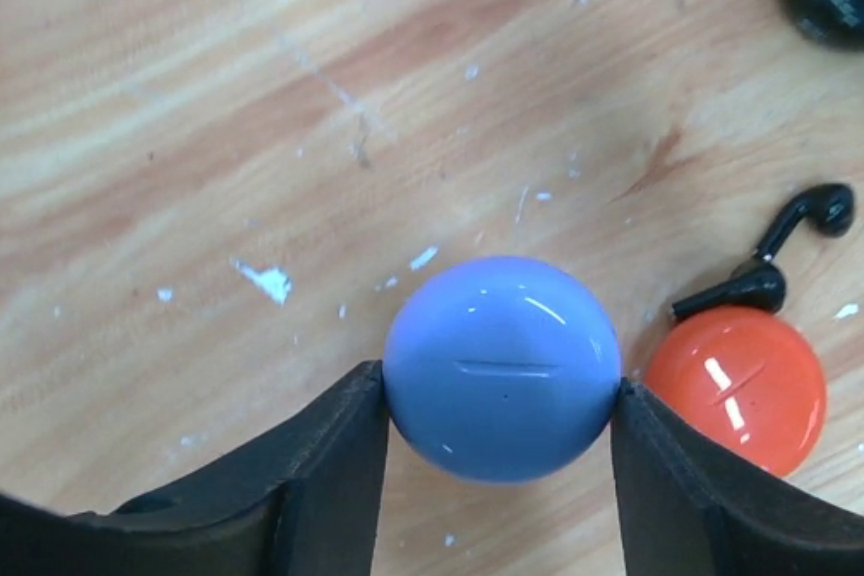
Question: is the lilac charging case at (503, 350) over 0.071 m wide
Reply YES or NO.
Answer: NO.

Question: Depth of the lilac charging case at (503, 350) from the viewer? Tell me briefly.
Answer: 0.128 m or so.

